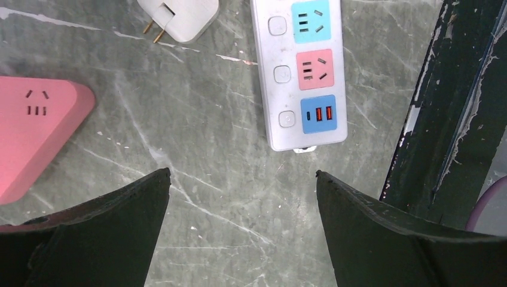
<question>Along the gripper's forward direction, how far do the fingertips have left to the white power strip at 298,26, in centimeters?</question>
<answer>Close to 14.7 centimetres.</answer>
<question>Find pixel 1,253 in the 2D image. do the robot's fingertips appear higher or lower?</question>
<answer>The robot's fingertips are higher in the 2D image.</answer>
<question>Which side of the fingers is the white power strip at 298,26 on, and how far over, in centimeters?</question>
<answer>Something like 4.6 centimetres to the right.</answer>
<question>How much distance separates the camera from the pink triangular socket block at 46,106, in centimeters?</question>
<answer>It's 22.5 centimetres away.</answer>
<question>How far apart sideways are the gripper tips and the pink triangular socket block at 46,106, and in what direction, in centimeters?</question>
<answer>Around 17.6 centimetres to the left.</answer>
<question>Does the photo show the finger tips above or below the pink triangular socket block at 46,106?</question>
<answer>The finger tips appear below the pink triangular socket block at 46,106 in the photo.</answer>
